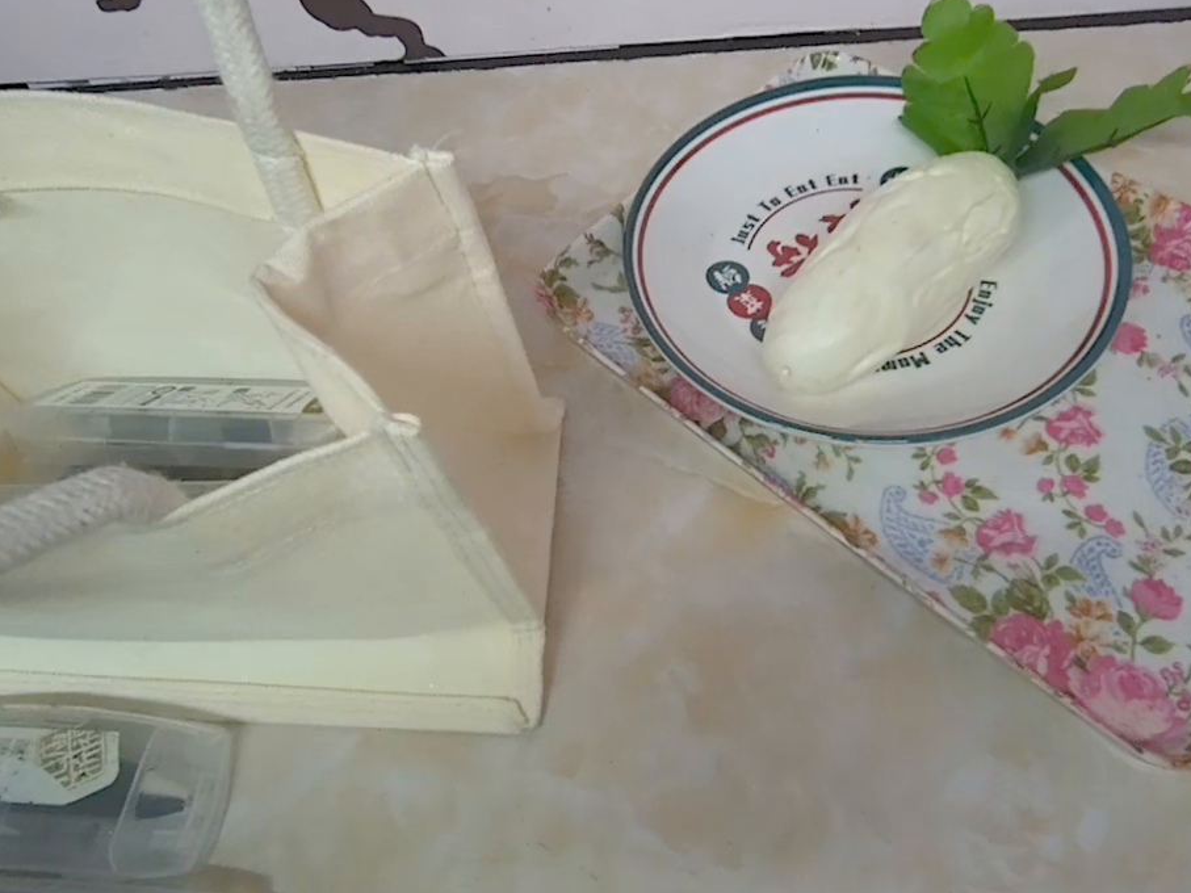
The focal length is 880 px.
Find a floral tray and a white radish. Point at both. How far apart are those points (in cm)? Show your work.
Floral tray: at (1133, 536), depth ≈ 31.0 cm
White radish: at (880, 290), depth ≈ 31.5 cm
Gap in the image plane ≈ 12.0 cm
Depth gap = 31.5 - 31.0 = 0.5 cm
Distance = √(gap in the image plane² + depth gap²) = √(12.0² + 0.5²) = 12.0 cm
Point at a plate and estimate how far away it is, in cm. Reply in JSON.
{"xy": [784, 159], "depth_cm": 40.9}
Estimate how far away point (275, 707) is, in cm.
29.5
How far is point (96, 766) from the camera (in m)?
0.278
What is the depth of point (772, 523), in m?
0.327
